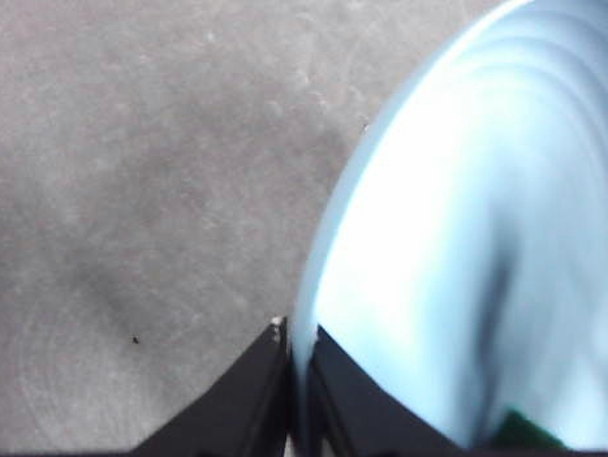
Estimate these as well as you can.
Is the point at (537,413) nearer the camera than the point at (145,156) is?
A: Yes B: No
A
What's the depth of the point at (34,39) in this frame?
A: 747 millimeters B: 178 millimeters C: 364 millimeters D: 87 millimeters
C
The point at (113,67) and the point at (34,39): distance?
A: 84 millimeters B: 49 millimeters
B
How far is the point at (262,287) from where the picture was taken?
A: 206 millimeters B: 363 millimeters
B
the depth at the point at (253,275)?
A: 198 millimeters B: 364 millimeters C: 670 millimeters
B
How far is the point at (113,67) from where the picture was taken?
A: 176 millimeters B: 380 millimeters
B
